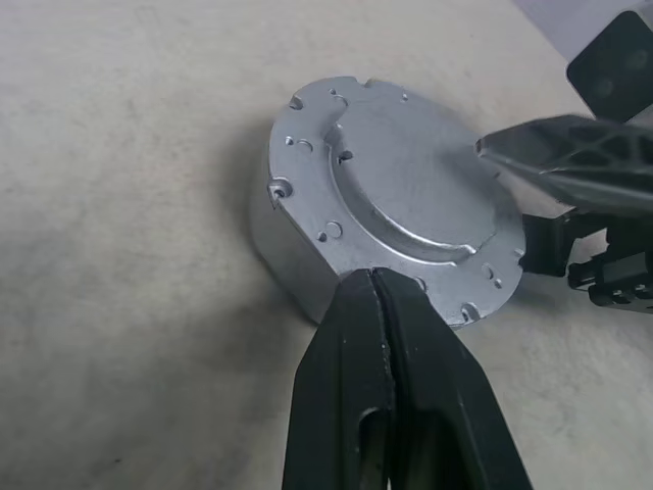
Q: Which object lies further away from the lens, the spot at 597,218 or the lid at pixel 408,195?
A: spot at 597,218
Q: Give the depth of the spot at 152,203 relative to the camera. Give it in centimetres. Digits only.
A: 11
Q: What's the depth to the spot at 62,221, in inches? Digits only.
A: 4
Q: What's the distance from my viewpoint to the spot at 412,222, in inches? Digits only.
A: 4
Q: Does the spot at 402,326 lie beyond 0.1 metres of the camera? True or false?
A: False
